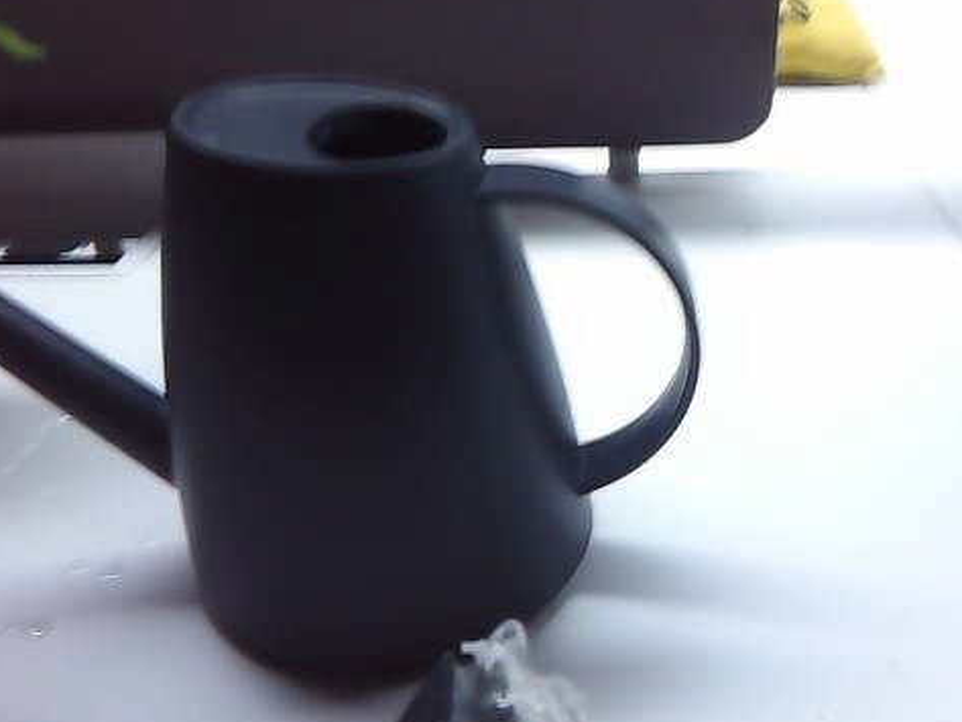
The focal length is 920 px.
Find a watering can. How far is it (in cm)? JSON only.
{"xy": [352, 397], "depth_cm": 26.1}
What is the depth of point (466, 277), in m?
0.261
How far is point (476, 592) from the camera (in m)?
0.298
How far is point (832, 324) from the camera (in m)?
0.478
